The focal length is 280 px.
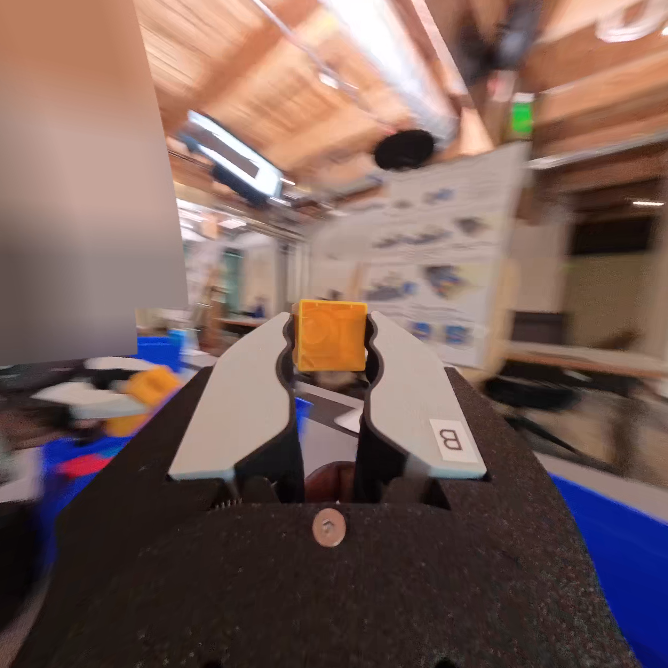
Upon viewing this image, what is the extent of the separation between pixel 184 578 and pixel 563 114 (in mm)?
4701

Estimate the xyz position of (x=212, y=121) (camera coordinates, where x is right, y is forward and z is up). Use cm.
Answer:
(-35.7, 82.6, 62.5)

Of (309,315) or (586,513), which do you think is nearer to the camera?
(309,315)

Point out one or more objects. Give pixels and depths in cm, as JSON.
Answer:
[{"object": "single orange block", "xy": [331, 340], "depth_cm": 12.5}]

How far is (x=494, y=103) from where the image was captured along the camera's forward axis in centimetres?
239.3

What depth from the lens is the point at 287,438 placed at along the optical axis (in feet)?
0.233

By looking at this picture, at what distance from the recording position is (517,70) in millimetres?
2877

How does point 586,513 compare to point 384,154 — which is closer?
point 586,513

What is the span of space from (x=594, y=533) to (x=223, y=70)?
4.334 m

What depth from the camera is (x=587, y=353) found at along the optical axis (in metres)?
1.577

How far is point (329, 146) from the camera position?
382.4 cm

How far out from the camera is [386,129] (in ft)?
10.203

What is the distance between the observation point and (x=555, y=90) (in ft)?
10.218

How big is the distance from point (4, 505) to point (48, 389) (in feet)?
0.563

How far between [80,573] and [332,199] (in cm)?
519.9

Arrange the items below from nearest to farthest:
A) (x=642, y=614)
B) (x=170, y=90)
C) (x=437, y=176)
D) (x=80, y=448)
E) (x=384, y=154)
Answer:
1. (x=642, y=614)
2. (x=80, y=448)
3. (x=437, y=176)
4. (x=384, y=154)
5. (x=170, y=90)

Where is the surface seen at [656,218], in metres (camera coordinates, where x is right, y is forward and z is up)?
(5.453, 4.736, 1.955)

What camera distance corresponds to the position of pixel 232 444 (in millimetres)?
68
